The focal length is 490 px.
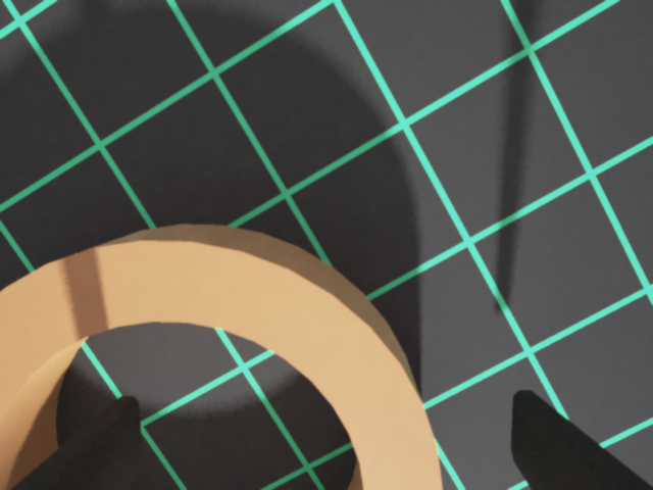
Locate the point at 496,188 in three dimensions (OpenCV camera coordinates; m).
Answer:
(0.038, -0.013, 0.111)

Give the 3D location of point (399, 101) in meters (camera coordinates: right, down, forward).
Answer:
(0.016, -0.032, 0.109)

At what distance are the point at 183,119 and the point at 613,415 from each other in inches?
4.87

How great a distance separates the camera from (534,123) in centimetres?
10.9

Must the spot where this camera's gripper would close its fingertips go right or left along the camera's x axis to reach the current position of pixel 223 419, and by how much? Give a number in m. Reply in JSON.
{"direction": "left", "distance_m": 0.025}

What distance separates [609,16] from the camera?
105mm

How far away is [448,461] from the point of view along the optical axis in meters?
0.123

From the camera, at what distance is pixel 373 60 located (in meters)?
0.107

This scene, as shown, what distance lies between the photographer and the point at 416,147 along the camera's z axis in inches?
4.34

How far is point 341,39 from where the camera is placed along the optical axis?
0.350 feet

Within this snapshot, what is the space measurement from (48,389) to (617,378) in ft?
0.441

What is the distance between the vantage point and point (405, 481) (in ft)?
0.320

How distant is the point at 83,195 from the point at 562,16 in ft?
0.370

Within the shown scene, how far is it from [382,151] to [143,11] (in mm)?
60

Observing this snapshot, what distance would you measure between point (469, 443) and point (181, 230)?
0.283ft

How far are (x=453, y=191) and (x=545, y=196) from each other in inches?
0.82

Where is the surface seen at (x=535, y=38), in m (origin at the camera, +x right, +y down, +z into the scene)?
(0.045, -0.044, 0.106)

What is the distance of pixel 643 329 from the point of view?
0.381 ft

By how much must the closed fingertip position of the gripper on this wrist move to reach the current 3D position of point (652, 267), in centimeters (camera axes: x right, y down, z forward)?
(7.5, -3.3, 0.8)

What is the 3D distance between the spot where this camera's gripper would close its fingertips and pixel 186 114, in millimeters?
75

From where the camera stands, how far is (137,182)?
11.3 centimetres
